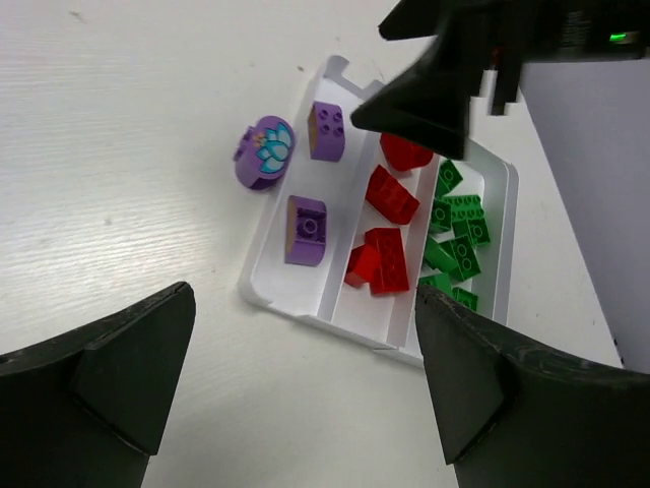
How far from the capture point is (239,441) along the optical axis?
0.32 metres

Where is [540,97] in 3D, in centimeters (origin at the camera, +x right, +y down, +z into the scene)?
(36.7, -24.8, 64.9)

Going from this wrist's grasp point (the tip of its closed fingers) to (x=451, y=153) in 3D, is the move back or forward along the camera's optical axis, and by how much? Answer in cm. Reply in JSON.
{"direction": "forward", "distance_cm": 9.5}

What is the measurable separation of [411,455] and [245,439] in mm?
172

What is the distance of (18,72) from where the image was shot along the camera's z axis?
30.1 cm

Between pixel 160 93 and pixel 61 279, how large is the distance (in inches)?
6.97

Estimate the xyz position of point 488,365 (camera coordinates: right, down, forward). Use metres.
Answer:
(0.036, 0.025, 0.084)

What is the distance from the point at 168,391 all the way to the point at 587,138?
2.304 ft

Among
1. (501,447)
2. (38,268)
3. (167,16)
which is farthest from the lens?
(167,16)

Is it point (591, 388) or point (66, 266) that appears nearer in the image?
point (591, 388)

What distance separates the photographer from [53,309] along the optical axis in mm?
280

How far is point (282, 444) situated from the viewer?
334 mm

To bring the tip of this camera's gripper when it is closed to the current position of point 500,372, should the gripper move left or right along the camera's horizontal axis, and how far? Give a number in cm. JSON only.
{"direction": "right", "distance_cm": 4.2}

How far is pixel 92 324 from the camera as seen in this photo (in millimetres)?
100

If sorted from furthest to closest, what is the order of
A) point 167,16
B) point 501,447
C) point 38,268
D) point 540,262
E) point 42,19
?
point 540,262 → point 167,16 → point 42,19 → point 38,268 → point 501,447

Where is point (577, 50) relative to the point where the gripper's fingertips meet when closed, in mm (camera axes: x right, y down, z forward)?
(135, -116, 48)

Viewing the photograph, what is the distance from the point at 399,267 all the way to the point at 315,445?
0.18m

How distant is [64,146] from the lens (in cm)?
30.5

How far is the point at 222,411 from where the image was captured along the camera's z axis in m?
0.32

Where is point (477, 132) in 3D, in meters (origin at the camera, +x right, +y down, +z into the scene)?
(0.219, -0.157, 0.542)

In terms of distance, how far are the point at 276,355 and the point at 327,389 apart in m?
0.06

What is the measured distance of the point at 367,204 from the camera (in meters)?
0.42

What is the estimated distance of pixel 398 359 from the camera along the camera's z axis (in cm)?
39.2

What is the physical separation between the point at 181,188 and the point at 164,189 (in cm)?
1.4

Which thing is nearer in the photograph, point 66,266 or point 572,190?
point 66,266

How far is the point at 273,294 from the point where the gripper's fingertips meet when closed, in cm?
20.9
